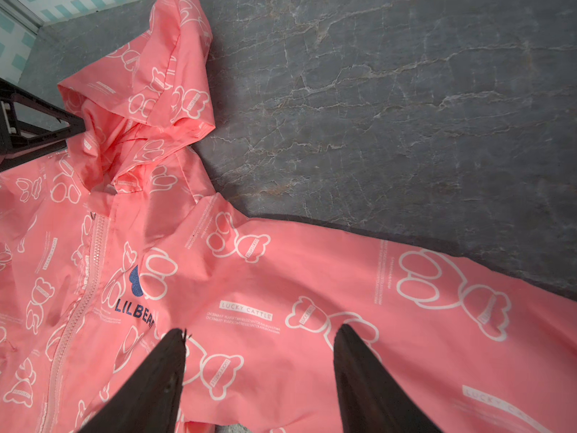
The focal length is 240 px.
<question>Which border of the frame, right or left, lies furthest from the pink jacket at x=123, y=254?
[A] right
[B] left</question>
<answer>A</answer>
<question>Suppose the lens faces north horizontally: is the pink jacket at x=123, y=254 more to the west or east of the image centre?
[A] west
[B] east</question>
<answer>A</answer>
